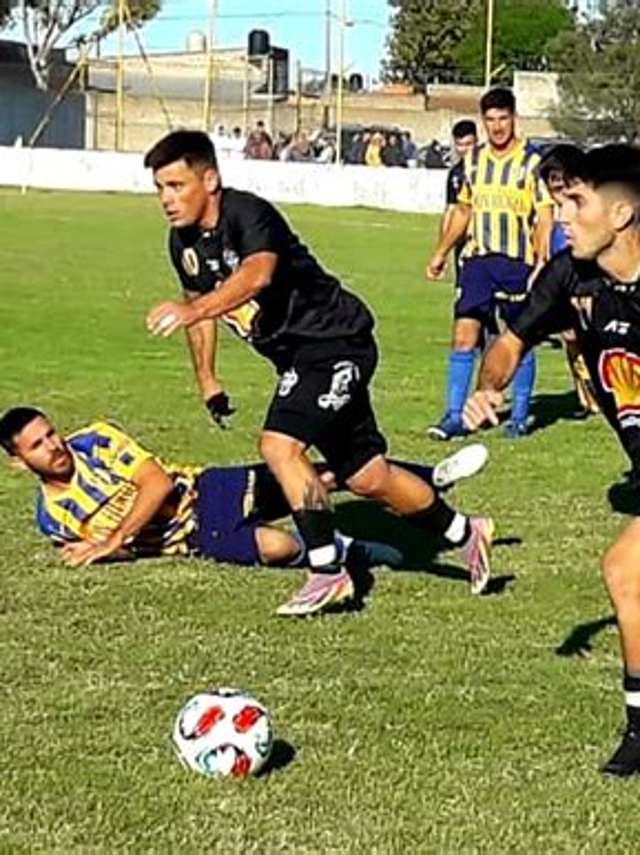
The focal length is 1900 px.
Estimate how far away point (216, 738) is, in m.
5.410
